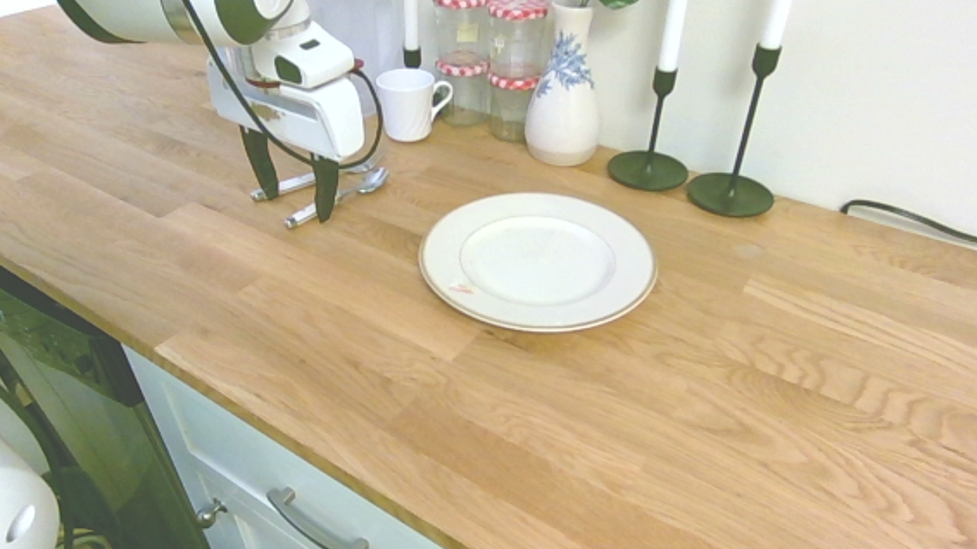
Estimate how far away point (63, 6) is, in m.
0.539
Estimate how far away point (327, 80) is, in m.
0.637
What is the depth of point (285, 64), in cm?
62.8
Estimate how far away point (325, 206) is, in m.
0.755
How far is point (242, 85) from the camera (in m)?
0.712
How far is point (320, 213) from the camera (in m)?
0.759
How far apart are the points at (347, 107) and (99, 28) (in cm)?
21.6
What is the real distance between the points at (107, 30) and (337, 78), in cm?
19.4
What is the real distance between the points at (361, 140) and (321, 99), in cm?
6.4
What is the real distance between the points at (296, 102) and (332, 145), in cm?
5.7
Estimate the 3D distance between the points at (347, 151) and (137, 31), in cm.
20.7
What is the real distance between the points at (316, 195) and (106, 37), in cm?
24.9
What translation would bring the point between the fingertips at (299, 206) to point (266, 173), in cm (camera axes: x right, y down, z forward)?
-3.6, -3.7, -0.8
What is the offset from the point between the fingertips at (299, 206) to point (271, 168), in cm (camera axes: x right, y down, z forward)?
-3.1, -4.4, -0.4
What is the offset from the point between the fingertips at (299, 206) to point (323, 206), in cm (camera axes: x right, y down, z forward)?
3.7, 0.6, -4.3
